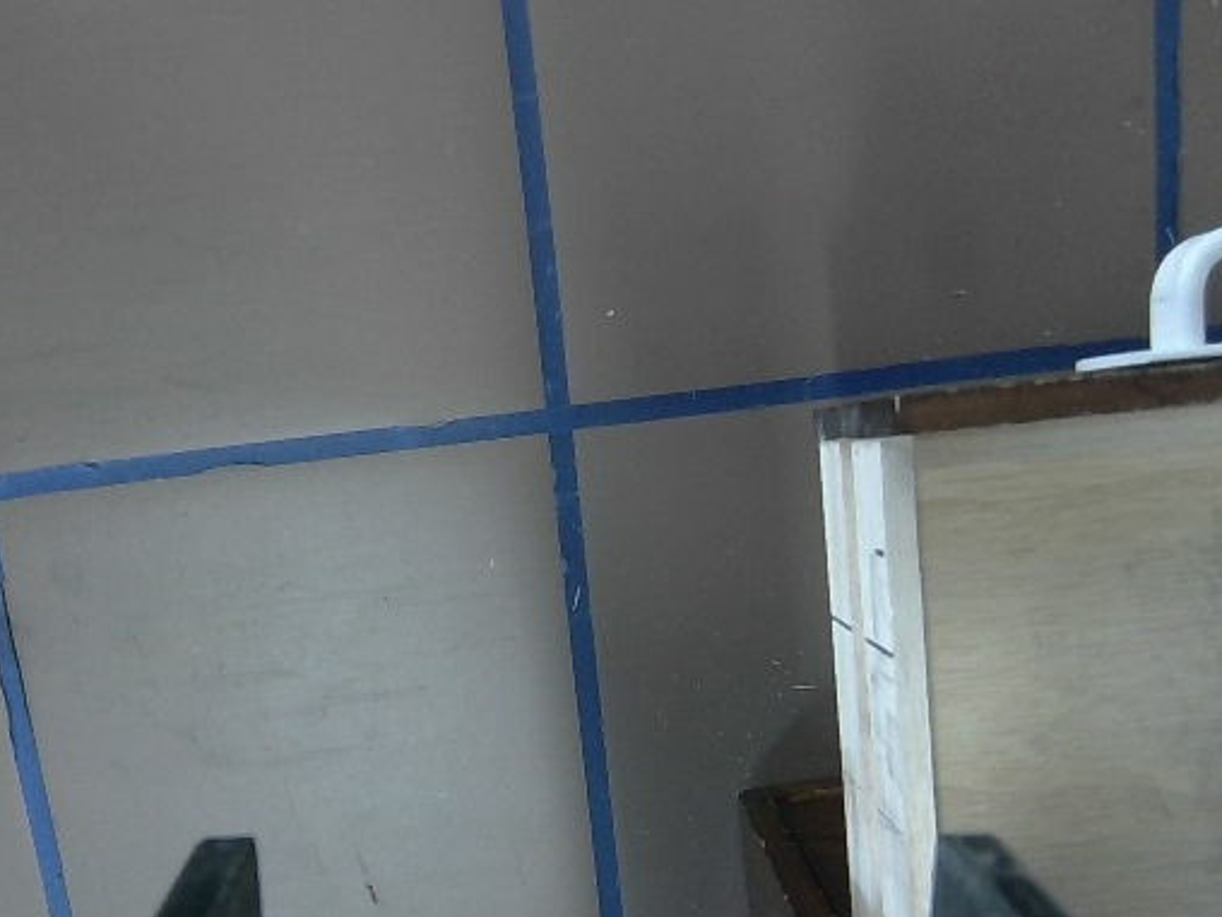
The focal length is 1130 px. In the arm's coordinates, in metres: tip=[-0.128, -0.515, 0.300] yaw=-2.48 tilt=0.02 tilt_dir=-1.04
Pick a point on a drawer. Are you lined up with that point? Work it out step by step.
Drawer: pixel (881, 723)
Spot straight below the gripper: (558, 534)
Error right in the picture ≈ 0.085 m
Error up in the picture ≈ -0.031 m
Picture right, in the arm's axes = (cos(yaw), sin(yaw)) = (cos(-2.48), sin(-2.48)) = (-0.789, -0.614)
Picture up, in the arm's axes = (-sin(yaw), cos(yaw)) = (0.614, -0.789)
Move = error right × picture right + error up × picture up = 0.085 × (-0.789, -0.614) + (-0.031) × (0.614, -0.789) = (-0.086, -0.028) m
New position = tip + move = (-0.128, -0.515) + (-0.086, -0.028) = (-0.214, -0.543) m
Distance to move = √((-0.086)² + (-0.028)²) = 0.090 m
Lined up (within 0.02 m)? 0.090 ≥ 0.02, so no
